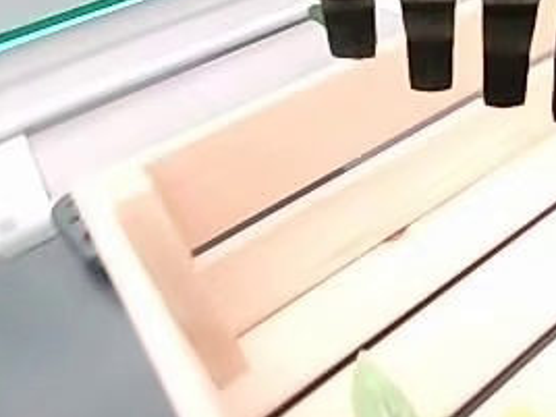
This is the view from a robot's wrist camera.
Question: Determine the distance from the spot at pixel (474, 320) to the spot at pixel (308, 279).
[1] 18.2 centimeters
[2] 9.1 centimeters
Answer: 2

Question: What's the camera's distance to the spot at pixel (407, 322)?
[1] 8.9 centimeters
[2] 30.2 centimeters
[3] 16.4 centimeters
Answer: 2

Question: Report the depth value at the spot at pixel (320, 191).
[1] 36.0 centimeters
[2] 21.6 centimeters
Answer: 1

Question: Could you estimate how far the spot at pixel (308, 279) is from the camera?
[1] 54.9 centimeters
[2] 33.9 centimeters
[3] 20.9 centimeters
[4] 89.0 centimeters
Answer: 2

